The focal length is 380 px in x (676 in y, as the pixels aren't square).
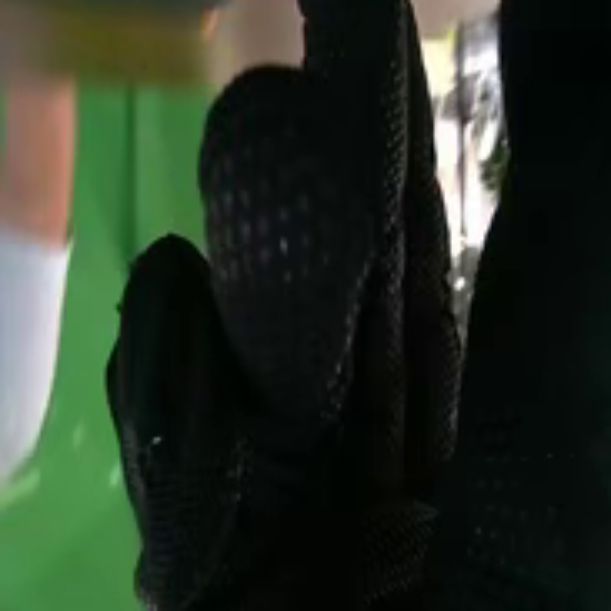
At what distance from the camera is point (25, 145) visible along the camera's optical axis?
0.53 m

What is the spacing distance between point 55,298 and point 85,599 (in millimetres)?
688

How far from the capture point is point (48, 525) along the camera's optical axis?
97.8cm

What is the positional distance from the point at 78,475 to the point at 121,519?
0.520 feet

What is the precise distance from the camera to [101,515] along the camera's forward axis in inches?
42.88

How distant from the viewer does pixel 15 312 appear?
56.6cm

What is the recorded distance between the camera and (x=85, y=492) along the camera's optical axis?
1.05 m

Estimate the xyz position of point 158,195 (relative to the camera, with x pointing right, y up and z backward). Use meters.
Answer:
(-0.478, 0.202, -1.229)

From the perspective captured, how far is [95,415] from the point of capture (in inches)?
42.26

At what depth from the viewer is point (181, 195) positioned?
127.5 centimetres

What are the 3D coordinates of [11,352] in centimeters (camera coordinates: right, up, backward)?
(-44.7, -4.0, -57.6)

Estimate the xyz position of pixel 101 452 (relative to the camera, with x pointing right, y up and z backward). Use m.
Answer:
(-0.585, -0.237, -1.089)

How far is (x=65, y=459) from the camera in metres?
1.01

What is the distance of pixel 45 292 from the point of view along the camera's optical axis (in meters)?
0.58
